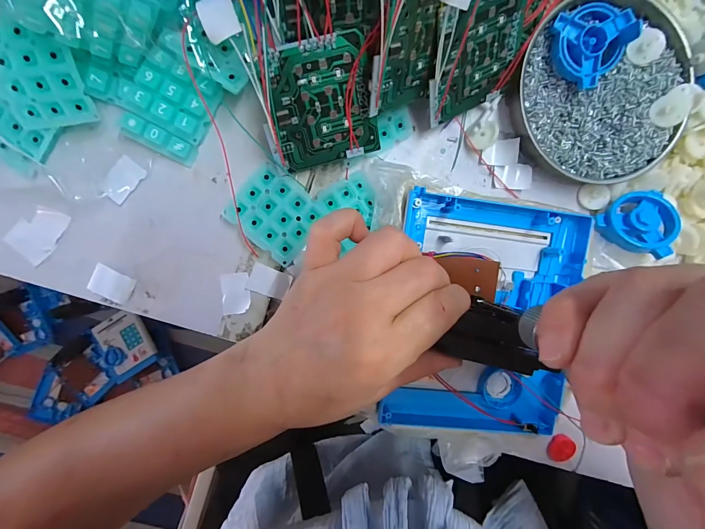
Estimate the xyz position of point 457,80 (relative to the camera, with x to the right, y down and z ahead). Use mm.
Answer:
(73, -127, 230)

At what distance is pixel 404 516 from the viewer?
20.5 centimetres

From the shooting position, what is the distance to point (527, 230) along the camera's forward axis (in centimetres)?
24.2

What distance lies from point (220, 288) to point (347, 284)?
12.1cm

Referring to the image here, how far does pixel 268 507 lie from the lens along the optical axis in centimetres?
30.3

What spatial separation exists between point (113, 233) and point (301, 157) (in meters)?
0.14

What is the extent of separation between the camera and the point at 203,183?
0.24 meters

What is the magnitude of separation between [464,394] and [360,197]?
6.43 inches

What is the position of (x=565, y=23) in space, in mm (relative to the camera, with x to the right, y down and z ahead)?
(156, -176, 244)

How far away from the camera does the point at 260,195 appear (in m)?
0.23

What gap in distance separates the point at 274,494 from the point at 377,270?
0.878 ft

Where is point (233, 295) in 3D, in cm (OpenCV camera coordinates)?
(-8.7, 2.2, 24.4)

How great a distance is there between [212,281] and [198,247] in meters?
0.03

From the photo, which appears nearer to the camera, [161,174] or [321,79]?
[321,79]

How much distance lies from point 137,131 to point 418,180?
0.631 feet

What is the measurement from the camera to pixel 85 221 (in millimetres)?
235

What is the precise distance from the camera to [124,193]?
0.23 metres

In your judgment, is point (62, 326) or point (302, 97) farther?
point (62, 326)

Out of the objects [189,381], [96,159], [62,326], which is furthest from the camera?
[62,326]

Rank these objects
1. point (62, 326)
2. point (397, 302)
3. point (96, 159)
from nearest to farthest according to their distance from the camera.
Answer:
point (397, 302), point (96, 159), point (62, 326)

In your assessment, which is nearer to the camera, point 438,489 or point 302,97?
point 302,97

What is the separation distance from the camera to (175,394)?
192 millimetres

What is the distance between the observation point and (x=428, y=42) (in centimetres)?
20.3
